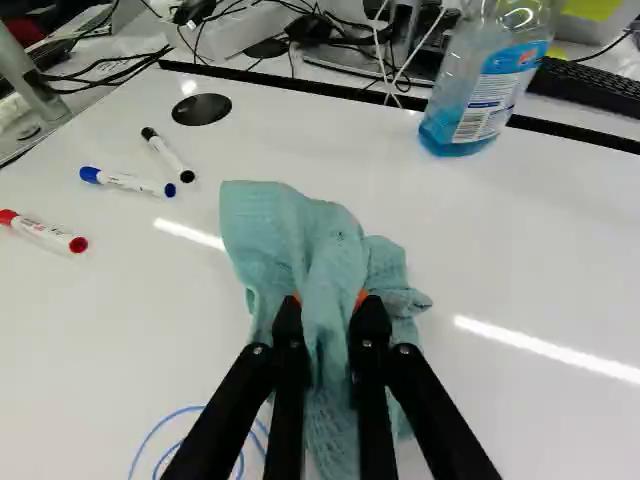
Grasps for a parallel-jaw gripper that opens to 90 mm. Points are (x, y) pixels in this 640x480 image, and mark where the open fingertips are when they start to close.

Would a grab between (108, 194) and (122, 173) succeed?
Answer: Yes

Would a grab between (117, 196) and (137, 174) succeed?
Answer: Yes

